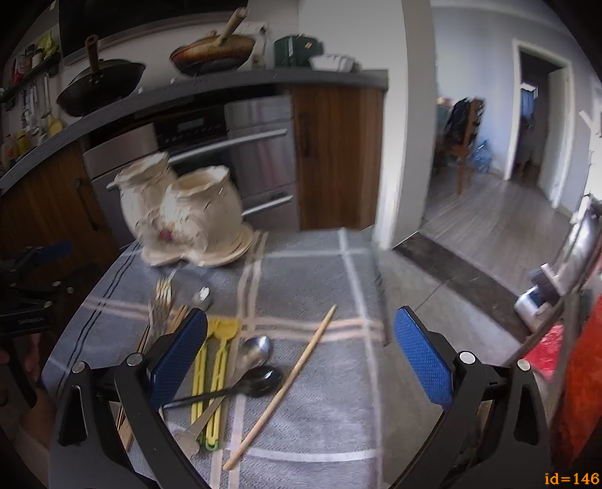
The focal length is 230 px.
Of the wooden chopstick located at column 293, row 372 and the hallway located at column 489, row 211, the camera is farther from the hallway.
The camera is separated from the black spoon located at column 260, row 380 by 168 millimeters.
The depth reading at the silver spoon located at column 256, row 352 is 200 millimeters.
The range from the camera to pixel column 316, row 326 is 222 millimeters.
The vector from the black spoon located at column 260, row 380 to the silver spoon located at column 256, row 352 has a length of 34 millimeters.
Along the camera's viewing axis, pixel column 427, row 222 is 1279 millimeters out.
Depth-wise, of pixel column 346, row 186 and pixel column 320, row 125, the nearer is pixel column 320, row 125.
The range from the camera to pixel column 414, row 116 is 738 millimeters.
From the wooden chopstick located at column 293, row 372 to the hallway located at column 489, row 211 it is 2001 millimeters.
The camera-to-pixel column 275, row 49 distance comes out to 847 millimeters.
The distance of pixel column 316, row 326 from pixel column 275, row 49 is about 1249 millimeters.
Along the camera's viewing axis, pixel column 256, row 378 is 171 millimeters out.
